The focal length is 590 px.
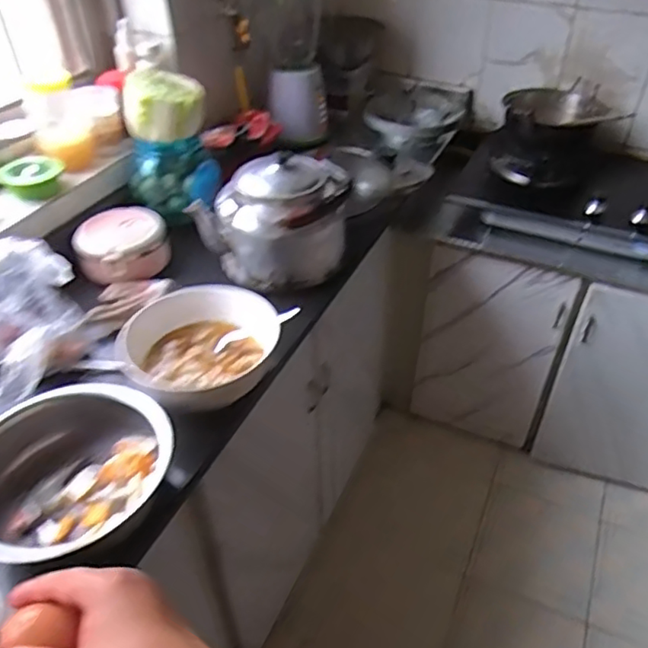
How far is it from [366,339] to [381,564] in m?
0.588

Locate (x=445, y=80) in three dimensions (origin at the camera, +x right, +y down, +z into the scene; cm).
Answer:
(33.5, -66.4, 162.3)

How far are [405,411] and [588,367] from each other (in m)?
0.581

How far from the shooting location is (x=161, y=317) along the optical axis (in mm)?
848

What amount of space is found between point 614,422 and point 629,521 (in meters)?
0.271

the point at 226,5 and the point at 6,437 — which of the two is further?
the point at 226,5

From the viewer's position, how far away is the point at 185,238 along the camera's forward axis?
108.4 centimetres

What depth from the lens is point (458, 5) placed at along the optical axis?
1.487 m

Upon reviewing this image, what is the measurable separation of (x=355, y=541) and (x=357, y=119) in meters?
1.125

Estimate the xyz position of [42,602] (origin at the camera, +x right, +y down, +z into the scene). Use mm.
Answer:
(-164, 163, 346)

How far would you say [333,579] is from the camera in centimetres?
138.2

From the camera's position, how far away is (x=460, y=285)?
4.745 feet

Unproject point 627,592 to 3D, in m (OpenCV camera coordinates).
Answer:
(0.727, 0.645, 1.346)

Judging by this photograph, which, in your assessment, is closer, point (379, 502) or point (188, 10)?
point (188, 10)

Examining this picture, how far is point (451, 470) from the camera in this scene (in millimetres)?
1653

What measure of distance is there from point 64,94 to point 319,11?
0.613 metres

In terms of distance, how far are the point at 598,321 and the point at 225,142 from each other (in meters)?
0.903

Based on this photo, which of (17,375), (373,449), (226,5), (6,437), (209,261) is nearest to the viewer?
(6,437)

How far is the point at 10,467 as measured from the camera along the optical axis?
697 mm

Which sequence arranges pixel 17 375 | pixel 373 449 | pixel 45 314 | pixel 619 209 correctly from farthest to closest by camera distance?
pixel 373 449 → pixel 619 209 → pixel 45 314 → pixel 17 375

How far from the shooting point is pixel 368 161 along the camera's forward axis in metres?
1.293

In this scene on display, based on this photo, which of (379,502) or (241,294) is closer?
(241,294)

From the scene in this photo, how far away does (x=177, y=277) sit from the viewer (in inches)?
43.22
